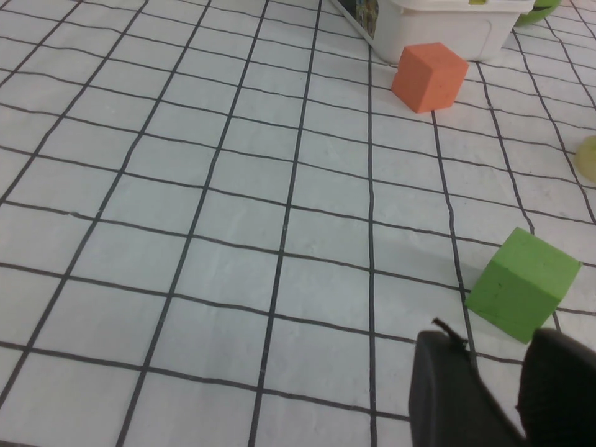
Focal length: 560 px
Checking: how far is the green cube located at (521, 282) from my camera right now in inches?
10.2
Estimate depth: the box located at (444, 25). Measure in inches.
17.6
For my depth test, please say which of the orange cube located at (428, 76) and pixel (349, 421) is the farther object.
orange cube located at (428, 76)
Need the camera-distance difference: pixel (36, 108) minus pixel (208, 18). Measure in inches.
-5.4
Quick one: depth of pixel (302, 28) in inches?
19.7
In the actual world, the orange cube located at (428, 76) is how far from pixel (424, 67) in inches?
0.3
